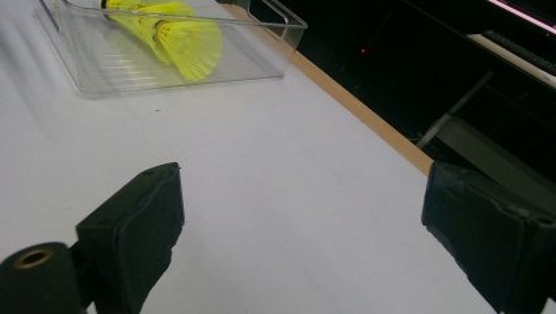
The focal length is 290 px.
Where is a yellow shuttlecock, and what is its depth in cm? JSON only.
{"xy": [190, 38], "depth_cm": 26.7}
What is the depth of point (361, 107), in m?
0.483
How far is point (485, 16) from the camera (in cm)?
117.6
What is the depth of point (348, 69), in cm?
190.6
